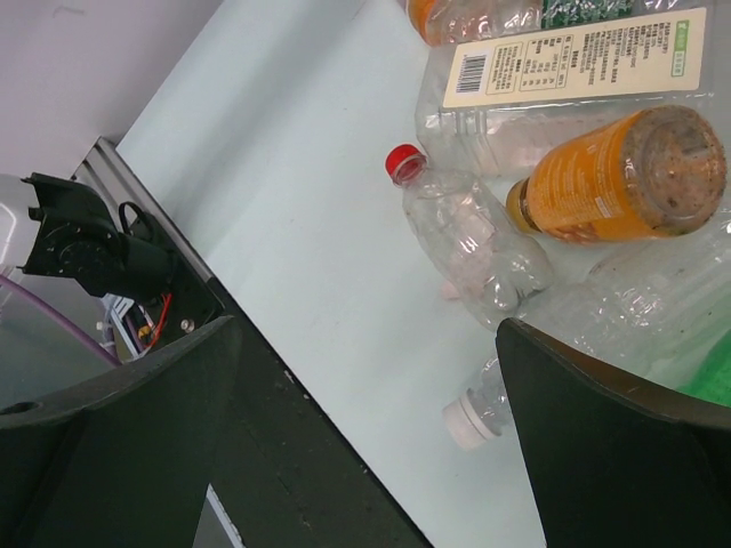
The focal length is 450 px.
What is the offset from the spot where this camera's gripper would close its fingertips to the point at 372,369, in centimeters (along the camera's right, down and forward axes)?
(0.3, 5.6, 20.3)

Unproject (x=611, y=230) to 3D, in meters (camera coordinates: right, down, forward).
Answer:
(0.120, -0.023, 0.222)

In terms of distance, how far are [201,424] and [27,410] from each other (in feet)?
0.158

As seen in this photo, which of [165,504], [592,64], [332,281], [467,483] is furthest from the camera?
[332,281]

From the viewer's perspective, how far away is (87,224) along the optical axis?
378mm

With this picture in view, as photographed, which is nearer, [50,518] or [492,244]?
[50,518]

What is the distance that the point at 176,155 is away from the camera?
560 millimetres

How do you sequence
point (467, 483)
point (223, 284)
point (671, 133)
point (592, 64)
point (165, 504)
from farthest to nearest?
point (223, 284)
point (467, 483)
point (592, 64)
point (671, 133)
point (165, 504)

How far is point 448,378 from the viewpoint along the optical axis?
0.323 meters

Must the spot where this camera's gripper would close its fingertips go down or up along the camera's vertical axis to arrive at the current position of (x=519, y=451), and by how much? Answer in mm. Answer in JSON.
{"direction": "down", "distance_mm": 96}

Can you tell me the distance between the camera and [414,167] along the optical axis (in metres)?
0.342

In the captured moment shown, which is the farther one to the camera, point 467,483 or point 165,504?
point 467,483

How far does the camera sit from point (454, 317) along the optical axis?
1.094 ft

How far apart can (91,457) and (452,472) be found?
27.1cm

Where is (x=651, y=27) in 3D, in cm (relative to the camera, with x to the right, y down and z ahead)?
(15.6, -13.8, 24.4)

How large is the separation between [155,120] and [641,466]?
67.8 cm

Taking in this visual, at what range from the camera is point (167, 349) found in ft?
0.374

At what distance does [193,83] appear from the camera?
1.926ft

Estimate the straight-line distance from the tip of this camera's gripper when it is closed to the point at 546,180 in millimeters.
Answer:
160

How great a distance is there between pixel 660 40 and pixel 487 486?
283mm

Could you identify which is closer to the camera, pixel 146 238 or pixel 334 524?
pixel 334 524

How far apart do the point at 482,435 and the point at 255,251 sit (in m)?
0.286

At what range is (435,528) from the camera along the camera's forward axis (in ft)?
0.975

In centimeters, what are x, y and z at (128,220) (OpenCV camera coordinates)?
(-30.7, -7.1, 56.2)

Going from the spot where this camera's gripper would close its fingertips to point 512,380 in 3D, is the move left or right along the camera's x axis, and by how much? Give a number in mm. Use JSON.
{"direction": "right", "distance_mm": 44}

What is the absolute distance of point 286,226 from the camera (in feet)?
1.437

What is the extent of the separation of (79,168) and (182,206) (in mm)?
265
